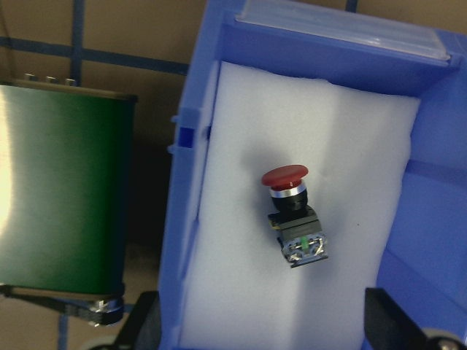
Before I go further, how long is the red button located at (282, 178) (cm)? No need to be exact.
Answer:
4 cm
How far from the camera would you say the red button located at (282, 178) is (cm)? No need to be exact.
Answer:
26 cm
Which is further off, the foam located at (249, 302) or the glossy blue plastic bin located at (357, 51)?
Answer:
the foam
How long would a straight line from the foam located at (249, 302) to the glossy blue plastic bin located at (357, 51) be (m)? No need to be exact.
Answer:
0.23 m
